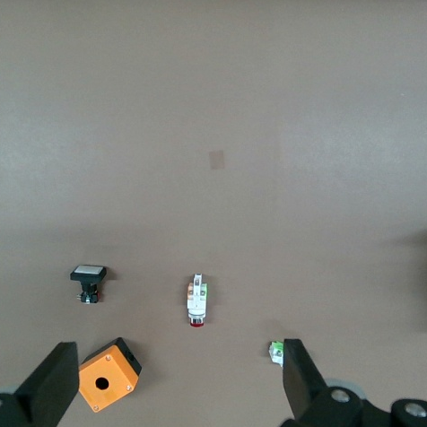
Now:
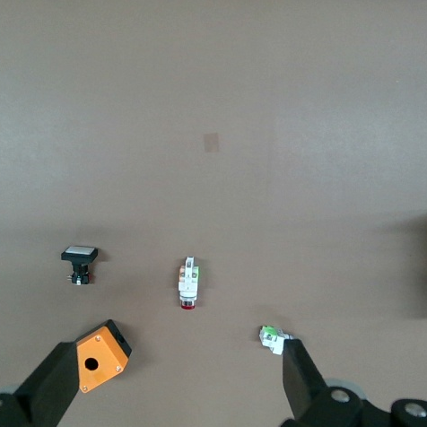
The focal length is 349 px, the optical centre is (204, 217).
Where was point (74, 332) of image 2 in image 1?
[83, 350]
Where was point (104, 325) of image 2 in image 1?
[114, 343]
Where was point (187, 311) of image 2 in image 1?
[196, 329]
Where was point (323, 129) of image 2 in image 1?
[328, 144]
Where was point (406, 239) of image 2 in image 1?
[415, 252]
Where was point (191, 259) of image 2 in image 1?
[199, 277]
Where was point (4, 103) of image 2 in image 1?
[11, 126]
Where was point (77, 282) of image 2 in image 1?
[86, 301]
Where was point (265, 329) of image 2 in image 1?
[274, 345]
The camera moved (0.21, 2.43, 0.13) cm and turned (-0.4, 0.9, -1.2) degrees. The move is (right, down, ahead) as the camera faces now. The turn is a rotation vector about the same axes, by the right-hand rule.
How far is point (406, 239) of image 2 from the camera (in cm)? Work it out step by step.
In image 1: (415, 252)
Lens distortion: small
Corrected for the turn = (415, 252) rotated by (0.4, -0.9, 1.2) degrees = (407, 254)
Disparity in y = 254 - 239 = 15 px
Pixels from centre = 254 - 217 = 37 px
Depth = (focal length * move down - pixels from centre * move ahead) / disparity = (349 * 2.43 - 37 * 0.13) / 15 = (848.07 - 4.81) / 15 = 843.26 / 15 = 56.2 cm
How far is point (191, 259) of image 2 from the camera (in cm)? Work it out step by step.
In image 1: (199, 277)
Lens distortion: small
Corrected for the turn = (199, 277) rotated by (0.4, -0.9, 1.2) degrees = (192, 274)
Disparity in y = 274 - 259 = 15 px
Pixels from centre = 274 - 217 = 57 px
Depth = (focal length * move down - pixels from centre * move ahead) / disparity = (349 * 2.43 - 57 * 0.13) / 15 = (848.07 - 7.41) / 15 = 840.66 / 15 = 56.0 cm
